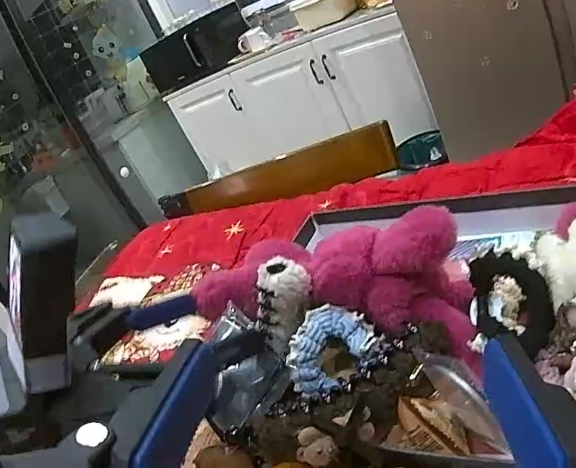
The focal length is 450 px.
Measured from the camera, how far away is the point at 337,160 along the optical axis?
652mm

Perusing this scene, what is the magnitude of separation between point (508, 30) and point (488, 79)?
0.15 meters

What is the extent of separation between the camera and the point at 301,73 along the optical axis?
1.73 m

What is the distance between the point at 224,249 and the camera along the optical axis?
538 millimetres

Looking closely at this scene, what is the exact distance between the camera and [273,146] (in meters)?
2.03

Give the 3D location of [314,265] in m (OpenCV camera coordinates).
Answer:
(0.016, 0.019, 0.273)

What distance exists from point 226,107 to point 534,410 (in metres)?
2.04

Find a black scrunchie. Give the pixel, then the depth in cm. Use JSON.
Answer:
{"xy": [508, 297], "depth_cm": 22.7}

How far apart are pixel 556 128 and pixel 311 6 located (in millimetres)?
1466

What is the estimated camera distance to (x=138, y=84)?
2.12m

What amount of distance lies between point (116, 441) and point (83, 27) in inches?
91.45

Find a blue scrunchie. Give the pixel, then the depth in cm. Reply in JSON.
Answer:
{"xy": [333, 348], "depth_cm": 26.5}

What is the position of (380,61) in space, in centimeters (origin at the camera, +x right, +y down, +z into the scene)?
(33.5, -64.5, 155.4)

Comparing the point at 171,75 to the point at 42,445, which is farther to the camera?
the point at 171,75

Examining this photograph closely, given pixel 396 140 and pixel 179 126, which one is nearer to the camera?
pixel 396 140

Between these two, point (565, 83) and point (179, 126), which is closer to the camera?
point (565, 83)

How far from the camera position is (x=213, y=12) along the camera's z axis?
1869 mm

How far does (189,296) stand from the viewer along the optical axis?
0.33m

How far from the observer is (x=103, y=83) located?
2.00 metres
